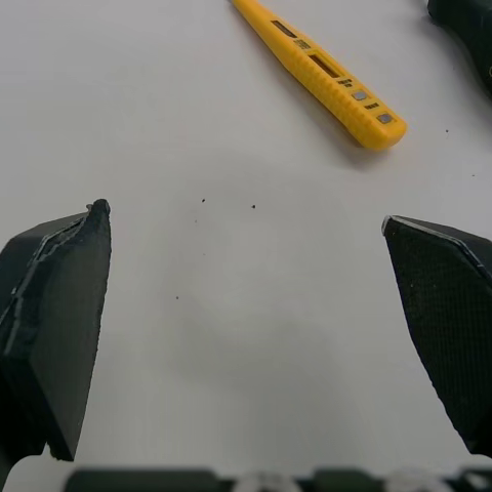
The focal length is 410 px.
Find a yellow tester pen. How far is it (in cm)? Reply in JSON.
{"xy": [361, 112], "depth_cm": 16.6}
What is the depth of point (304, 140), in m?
0.179
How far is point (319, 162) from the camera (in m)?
0.173
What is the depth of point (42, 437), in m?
0.063
